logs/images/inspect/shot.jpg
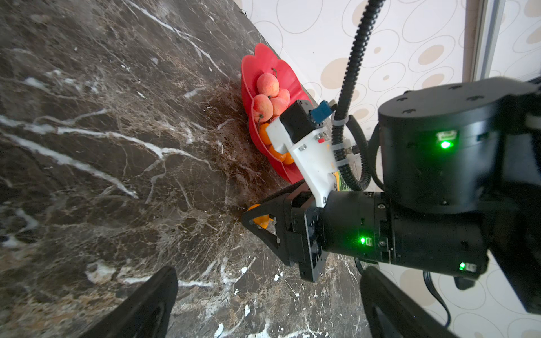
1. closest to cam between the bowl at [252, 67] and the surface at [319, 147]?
the surface at [319, 147]
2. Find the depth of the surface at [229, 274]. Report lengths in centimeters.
about 21.3 cm
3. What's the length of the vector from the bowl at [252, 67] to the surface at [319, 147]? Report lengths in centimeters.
about 19.0 cm
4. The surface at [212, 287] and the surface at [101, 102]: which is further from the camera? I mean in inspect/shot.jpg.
the surface at [212, 287]
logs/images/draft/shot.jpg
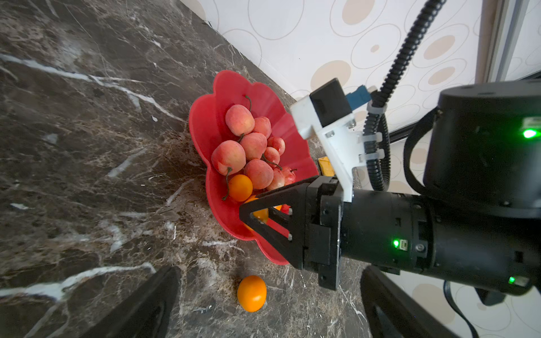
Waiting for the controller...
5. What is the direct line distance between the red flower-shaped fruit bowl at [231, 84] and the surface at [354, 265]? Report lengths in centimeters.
about 48.8 cm
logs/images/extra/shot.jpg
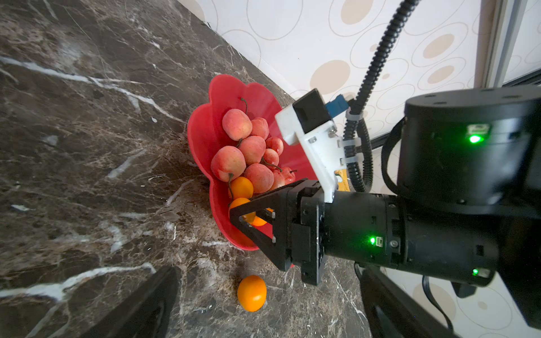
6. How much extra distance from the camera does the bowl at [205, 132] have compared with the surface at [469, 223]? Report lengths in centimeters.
about 9.6 cm
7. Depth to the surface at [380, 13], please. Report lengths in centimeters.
about 38.2 cm
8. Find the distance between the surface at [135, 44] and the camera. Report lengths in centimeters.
about 22.6 cm
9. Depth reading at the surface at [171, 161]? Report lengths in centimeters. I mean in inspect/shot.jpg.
about 19.8 cm
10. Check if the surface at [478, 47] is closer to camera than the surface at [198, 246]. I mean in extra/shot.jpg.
no
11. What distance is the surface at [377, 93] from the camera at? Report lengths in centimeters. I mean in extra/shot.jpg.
about 57.7 cm
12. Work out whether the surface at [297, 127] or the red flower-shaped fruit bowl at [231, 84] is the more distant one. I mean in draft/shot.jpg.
the red flower-shaped fruit bowl at [231, 84]
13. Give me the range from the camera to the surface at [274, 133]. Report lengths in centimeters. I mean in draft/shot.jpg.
about 35.6 cm
